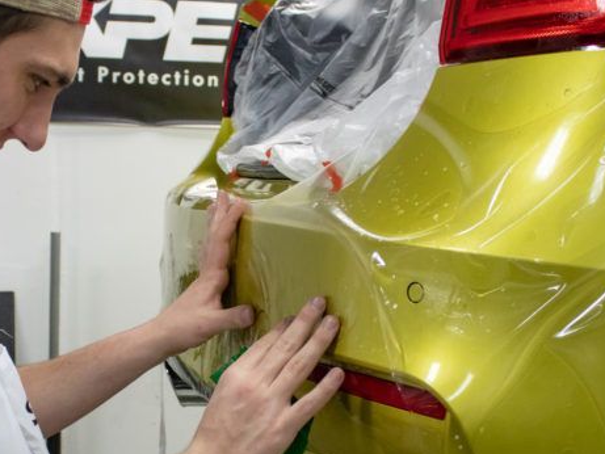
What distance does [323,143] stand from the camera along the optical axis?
1.24 meters

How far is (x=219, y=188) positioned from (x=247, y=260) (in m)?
0.37

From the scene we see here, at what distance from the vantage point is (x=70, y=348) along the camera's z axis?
121 inches

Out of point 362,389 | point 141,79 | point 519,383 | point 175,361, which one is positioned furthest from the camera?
point 141,79

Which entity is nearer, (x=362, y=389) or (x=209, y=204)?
(x=362, y=389)

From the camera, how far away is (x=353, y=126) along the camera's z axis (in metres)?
1.20

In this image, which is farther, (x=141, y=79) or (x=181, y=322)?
(x=141, y=79)

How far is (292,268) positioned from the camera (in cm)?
105

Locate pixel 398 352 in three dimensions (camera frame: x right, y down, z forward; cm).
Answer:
(9, 12, 84)

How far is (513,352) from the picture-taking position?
768mm

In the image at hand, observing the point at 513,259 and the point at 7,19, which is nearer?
the point at 513,259

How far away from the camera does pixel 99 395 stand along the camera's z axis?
4.86 ft

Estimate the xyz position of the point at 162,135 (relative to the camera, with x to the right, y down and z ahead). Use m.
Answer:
(-0.52, -0.34, 3.20)

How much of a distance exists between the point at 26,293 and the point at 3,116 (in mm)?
2162

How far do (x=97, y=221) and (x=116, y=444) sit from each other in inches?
32.7

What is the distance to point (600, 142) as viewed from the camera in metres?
0.78

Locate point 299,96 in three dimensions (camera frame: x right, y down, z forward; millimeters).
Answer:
(-7, -223, 1518)

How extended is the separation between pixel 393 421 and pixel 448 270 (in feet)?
0.55

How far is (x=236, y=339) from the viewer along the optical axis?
1.24m

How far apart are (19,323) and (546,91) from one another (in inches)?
103

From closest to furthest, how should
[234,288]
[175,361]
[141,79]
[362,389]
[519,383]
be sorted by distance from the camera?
[519,383] < [362,389] < [234,288] < [175,361] < [141,79]

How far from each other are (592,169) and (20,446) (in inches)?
25.7

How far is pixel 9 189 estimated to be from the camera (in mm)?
3036
